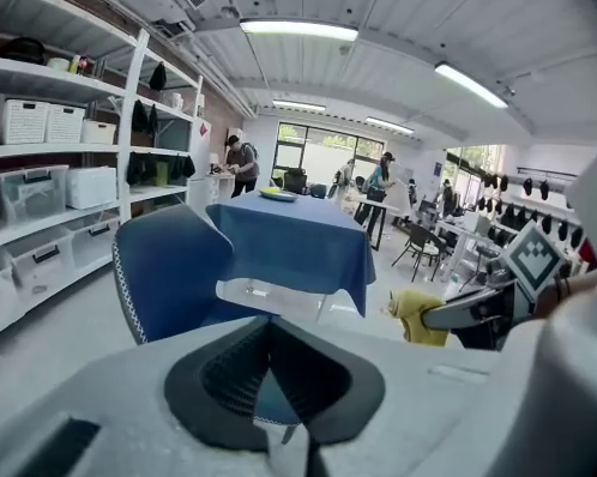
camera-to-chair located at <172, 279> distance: 14.3 inches
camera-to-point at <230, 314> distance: 23.6 inches
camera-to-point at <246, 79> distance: 113.0 inches
